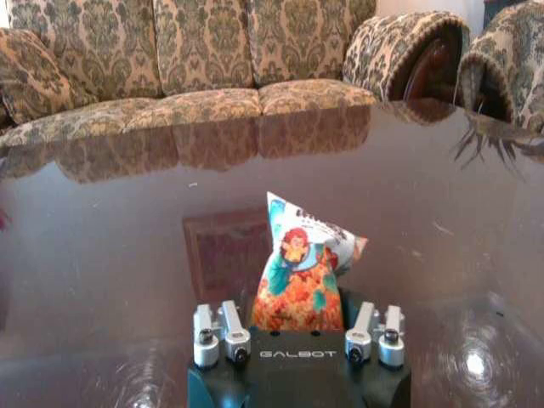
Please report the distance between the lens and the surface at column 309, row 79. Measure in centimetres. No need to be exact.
155 cm

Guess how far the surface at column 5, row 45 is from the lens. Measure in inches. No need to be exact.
45 in

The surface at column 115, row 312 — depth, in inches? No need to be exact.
9 in

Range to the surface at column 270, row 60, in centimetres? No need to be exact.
155 cm

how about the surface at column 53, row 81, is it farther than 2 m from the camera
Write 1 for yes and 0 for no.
0

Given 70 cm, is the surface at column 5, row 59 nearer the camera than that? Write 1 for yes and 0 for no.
0

